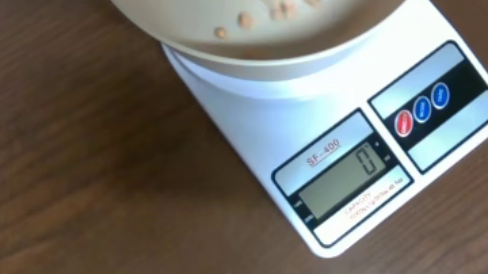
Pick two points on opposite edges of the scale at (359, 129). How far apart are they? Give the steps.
Physical size: about 15.0 cm
Edges: (242, 158), (437, 11)
Apparent size = sqrt((437 - 242)^2 + (158 - 11)^2) = 244 px
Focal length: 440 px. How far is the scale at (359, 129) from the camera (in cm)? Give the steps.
Distance from the camera = focal length * physical size / apparent size = 440 * 15.0 / 244 = 27.0 cm
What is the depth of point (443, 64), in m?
0.268
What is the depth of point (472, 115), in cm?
26.7
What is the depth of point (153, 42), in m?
0.290
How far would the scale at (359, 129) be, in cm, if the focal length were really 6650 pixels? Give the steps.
Distance from the camera = focal length * physical size / apparent size = 6650 * 15.0 / 244 = 408.8 cm
